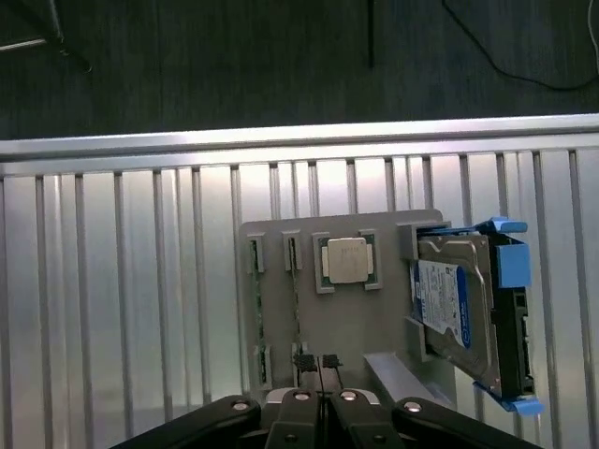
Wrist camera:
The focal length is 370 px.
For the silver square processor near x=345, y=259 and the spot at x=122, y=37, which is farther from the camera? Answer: The spot at x=122, y=37 is farther.
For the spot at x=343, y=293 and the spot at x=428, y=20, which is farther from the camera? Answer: The spot at x=428, y=20 is farther.
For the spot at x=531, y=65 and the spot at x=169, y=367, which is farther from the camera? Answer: The spot at x=531, y=65 is farther.
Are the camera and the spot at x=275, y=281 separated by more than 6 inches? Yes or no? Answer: Yes
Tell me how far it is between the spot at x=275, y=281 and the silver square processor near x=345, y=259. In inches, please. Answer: ~2.9 inches
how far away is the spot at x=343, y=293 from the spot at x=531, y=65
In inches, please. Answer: Roughly 54.5 inches.
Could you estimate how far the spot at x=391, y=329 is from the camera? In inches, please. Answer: About 14.6 inches from the camera.
